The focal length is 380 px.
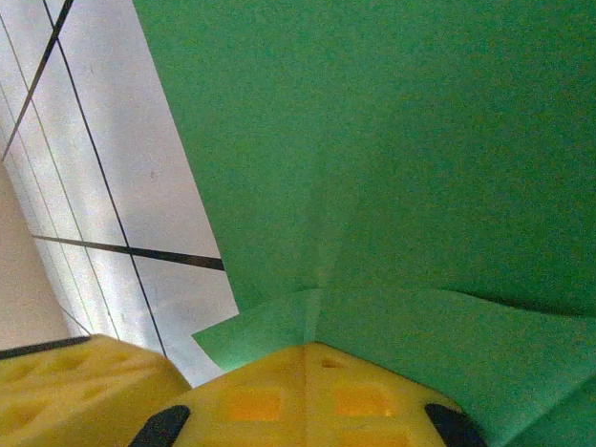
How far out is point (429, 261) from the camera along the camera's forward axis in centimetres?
6.0

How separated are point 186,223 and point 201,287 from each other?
0.078ft

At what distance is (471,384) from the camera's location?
2.41 inches

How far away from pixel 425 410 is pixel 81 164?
0.661 ft

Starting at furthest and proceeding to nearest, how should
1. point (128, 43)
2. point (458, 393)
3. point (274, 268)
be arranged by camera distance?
point (128, 43) > point (274, 268) > point (458, 393)

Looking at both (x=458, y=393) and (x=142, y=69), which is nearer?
(x=458, y=393)

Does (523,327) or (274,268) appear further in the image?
(274,268)

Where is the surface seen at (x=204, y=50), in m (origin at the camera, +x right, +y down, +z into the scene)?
(-0.021, -0.040, 0.086)

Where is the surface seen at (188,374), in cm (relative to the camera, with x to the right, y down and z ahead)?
(-5.1, 7.1, 17.4)

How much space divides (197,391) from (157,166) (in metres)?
0.082

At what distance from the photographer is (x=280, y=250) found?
0.089m

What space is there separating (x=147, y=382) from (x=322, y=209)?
0.164 feet

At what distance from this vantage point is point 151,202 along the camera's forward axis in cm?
14.1

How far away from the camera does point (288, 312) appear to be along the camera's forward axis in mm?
90

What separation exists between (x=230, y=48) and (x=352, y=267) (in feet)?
0.172

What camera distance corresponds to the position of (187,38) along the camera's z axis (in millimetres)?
90

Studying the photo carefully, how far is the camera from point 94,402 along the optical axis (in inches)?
2.73

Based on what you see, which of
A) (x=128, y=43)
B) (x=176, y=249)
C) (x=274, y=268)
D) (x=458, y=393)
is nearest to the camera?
(x=458, y=393)

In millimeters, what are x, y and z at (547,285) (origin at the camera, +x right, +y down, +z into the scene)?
(32, 8, 48)

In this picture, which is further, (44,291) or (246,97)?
(44,291)

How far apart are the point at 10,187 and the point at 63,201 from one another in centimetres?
33.0

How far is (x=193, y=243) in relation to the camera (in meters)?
0.124

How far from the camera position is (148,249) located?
16.0 centimetres
